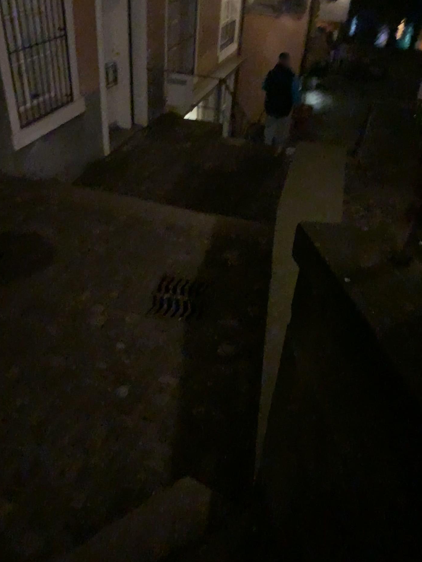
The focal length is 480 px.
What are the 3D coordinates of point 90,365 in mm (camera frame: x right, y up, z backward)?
(-679, -475, -2703)

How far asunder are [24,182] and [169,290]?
2145 millimetres

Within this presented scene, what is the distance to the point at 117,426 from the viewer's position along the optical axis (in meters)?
2.36

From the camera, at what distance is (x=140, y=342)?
9.51ft

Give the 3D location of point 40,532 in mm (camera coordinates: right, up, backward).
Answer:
(-669, -988, -1896)

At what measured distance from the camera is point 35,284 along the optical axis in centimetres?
327

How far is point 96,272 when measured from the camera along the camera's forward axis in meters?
3.44

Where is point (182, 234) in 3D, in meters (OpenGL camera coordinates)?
(-0.23, 0.39, -3.97)

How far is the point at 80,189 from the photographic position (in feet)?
14.8

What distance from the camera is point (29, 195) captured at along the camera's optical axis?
14.2 ft

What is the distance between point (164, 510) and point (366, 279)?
53.5 inches

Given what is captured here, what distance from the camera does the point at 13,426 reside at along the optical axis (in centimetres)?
232

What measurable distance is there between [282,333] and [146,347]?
817 mm

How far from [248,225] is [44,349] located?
2.12 metres

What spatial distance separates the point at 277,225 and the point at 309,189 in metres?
0.70

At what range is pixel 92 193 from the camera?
4.41 m

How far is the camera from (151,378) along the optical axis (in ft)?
8.68

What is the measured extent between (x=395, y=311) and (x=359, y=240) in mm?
246
